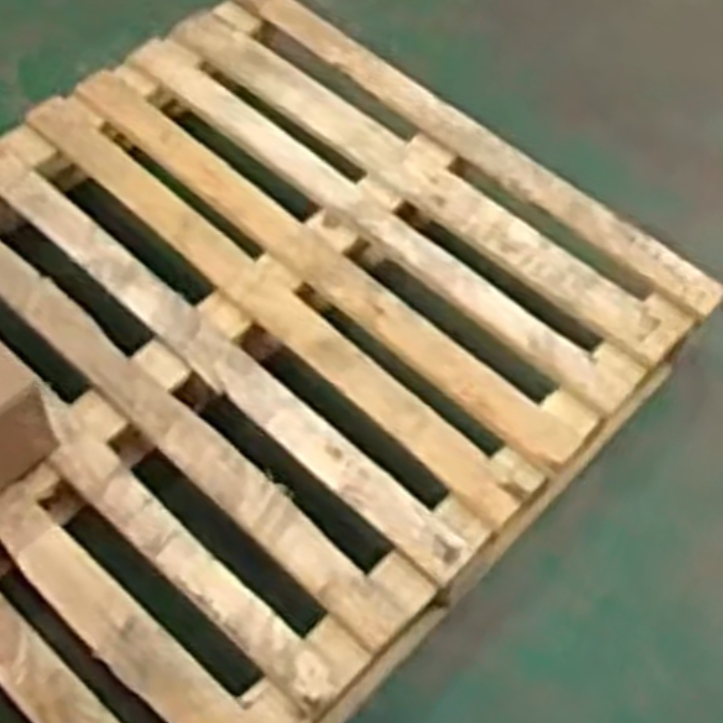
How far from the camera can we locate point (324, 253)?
165.7 cm

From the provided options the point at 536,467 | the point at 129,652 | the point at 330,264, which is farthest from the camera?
the point at 330,264

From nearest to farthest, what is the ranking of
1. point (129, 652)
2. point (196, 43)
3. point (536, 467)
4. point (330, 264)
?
point (129, 652) < point (536, 467) < point (330, 264) < point (196, 43)

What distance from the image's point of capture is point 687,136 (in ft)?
6.333

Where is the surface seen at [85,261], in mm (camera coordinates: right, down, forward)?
(-394, -143, 1649)

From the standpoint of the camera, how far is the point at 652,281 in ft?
5.384

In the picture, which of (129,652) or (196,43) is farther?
(196,43)

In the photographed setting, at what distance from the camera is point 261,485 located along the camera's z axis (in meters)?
1.451

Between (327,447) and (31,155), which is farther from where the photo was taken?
(31,155)

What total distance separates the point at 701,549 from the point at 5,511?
0.917 meters

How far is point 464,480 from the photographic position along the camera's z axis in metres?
1.483

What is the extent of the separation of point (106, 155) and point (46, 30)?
439mm

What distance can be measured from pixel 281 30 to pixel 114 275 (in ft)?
1.705

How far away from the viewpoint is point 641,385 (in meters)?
1.621

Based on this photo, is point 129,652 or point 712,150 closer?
point 129,652

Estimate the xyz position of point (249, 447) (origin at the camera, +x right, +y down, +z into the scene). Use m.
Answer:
(-0.149, 0.114, 1.539)

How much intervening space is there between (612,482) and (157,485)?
63.8 cm

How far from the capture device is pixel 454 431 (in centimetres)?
152.0

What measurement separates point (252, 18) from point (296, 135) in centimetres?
25.7

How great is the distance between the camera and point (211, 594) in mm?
1388

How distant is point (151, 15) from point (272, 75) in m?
0.375

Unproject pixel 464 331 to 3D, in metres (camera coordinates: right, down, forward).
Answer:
(0.146, -0.042, 1.623)

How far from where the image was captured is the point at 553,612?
4.939ft
